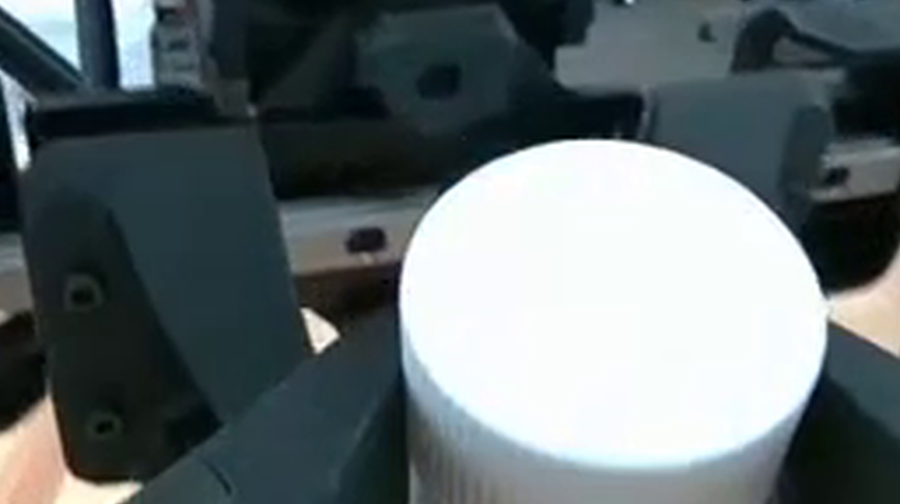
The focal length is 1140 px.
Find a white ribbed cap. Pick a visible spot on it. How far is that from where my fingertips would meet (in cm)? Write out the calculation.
Where the fingertips would meet: pixel (580, 357), depth ≈ 10.9 cm
White ribbed cap: pixel (611, 306), depth ≈ 9.0 cm
Forward = object depth − fingertip depth = 9.0 − 10.9 = -1.9 cm
Right of the fingertips ≈ 0.1 cm
Down from the fingertips ≈ -0.7 cm
Distance = √(forward² + right² + down²) = √((-1.9)² + 0.1² + (-0.7)²) = 2.0 cm
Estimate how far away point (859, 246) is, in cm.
20.7
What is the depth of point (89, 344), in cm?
14.9
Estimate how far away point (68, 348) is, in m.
0.149
